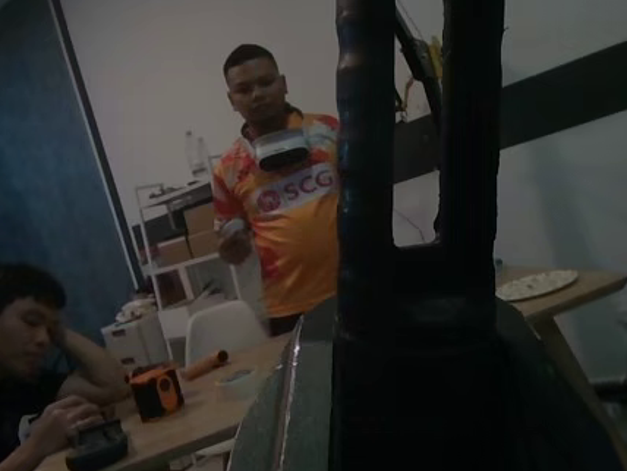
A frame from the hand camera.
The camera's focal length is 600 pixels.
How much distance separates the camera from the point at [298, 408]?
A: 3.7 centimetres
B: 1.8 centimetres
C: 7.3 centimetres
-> C
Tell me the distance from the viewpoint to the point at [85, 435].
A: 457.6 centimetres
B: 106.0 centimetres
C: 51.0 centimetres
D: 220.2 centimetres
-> B
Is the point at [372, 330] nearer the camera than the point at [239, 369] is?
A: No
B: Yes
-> B
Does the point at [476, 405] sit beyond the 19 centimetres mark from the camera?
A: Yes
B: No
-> B
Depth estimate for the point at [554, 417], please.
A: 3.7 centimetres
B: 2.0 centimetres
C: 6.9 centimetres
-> C
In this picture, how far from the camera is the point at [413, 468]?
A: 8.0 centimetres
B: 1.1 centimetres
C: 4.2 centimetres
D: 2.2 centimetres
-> A
